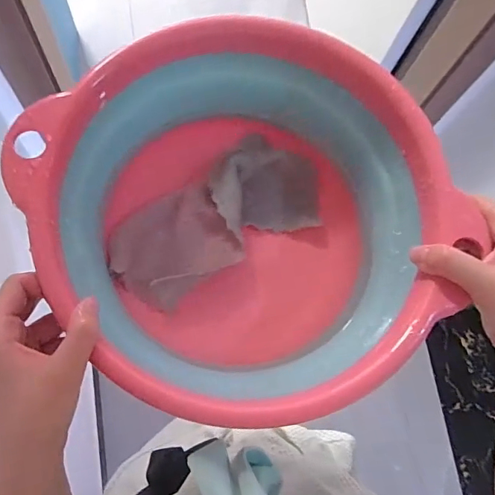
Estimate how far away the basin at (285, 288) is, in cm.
32.2
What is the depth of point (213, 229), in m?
0.340
